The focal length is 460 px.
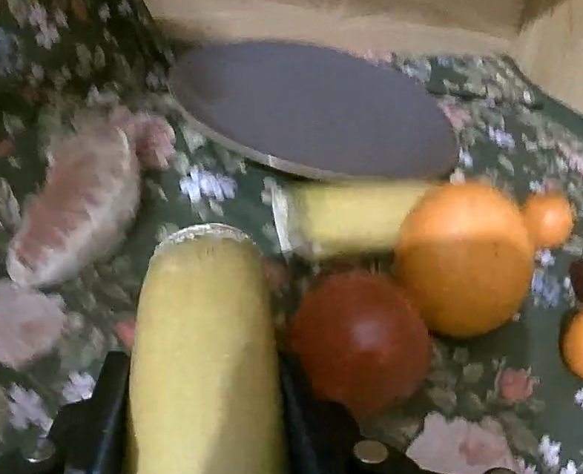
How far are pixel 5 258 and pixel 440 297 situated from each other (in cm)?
17.9

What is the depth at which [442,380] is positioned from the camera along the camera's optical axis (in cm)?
16.9

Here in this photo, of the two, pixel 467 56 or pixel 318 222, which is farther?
pixel 467 56

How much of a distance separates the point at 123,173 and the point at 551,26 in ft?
1.602

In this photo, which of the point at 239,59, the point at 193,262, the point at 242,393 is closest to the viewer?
the point at 242,393

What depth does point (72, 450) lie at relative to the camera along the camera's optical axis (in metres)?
0.072

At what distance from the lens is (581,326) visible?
0.179 m

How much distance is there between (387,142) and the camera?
0.288m

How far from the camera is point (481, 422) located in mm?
156

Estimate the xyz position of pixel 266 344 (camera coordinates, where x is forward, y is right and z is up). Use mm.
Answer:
(109, -6, -26)

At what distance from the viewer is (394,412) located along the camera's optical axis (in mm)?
155

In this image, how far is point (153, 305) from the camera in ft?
0.363

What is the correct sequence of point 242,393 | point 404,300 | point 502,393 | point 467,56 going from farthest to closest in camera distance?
point 467,56
point 502,393
point 404,300
point 242,393

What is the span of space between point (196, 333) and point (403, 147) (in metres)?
0.222

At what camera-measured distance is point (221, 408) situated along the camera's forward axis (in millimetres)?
89

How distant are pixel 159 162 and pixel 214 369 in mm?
165

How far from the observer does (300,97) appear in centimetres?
30.5

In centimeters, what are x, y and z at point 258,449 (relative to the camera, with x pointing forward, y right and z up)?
(8.6, -0.5, -4.3)

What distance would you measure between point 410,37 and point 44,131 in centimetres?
36.8

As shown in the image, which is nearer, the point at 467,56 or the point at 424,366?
the point at 424,366

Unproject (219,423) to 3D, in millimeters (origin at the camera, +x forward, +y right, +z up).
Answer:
(87, -14, -38)
